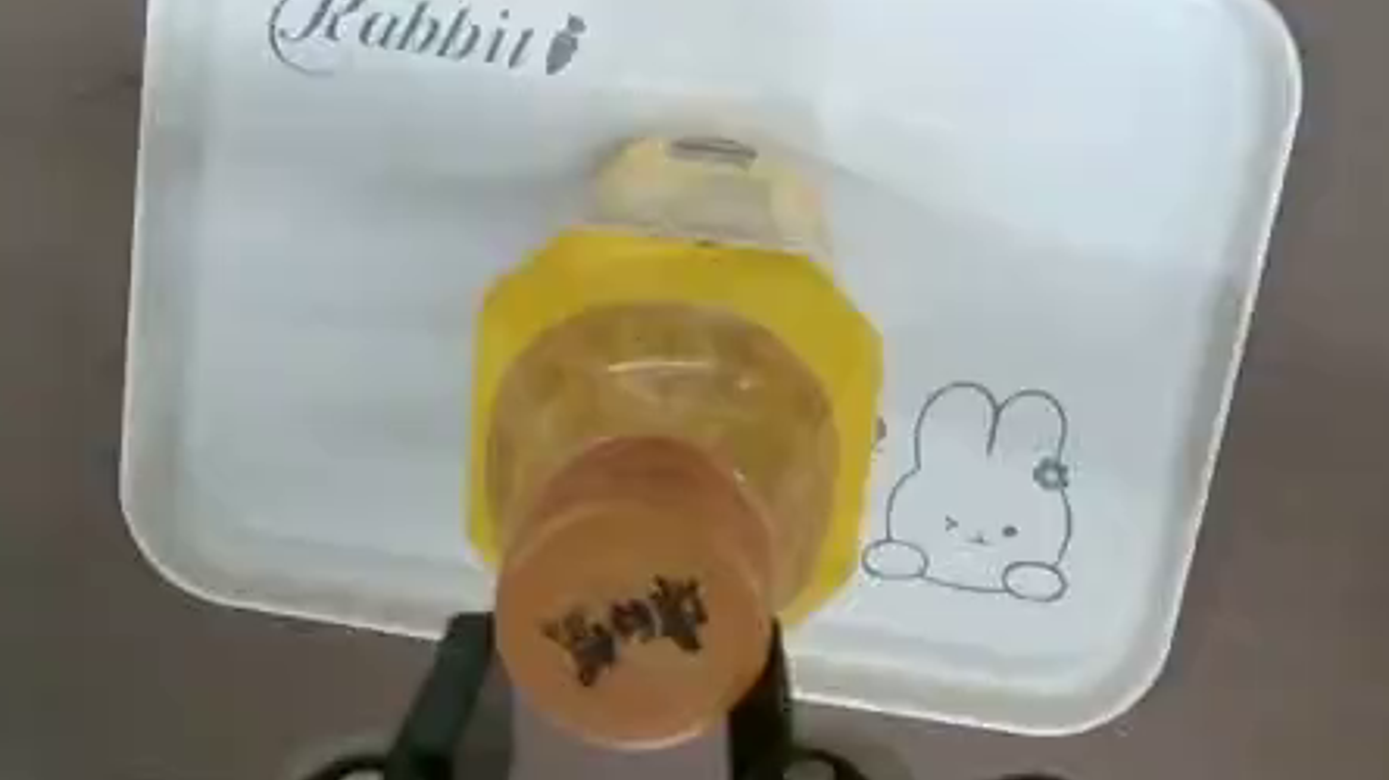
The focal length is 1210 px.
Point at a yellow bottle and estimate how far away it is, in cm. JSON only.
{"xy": [672, 360], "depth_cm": 16.0}
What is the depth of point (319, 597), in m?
0.362
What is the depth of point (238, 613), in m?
0.367
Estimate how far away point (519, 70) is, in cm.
33.1
